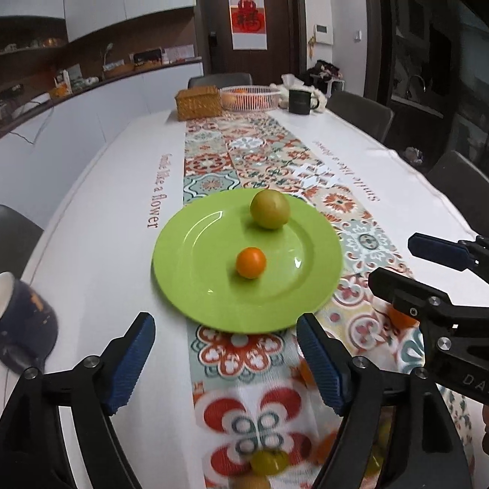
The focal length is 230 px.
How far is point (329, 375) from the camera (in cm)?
7.3
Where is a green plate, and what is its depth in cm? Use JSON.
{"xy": [200, 243], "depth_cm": 28.3}
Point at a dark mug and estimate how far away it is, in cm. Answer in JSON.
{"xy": [300, 99], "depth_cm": 65.7}
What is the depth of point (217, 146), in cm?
50.2
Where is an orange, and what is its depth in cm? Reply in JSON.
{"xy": [250, 265], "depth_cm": 22.9}
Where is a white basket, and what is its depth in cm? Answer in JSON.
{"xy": [243, 97], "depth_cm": 68.8}
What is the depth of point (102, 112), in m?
1.39
